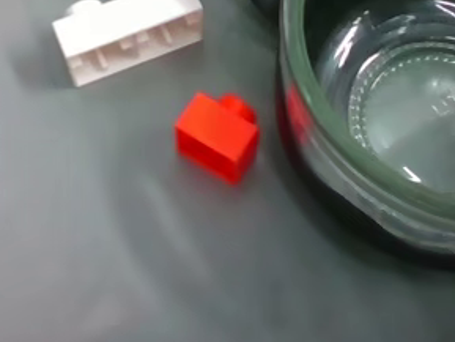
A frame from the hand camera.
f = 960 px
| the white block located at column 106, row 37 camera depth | 21.0 cm |
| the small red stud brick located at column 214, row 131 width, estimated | 1.7 cm |
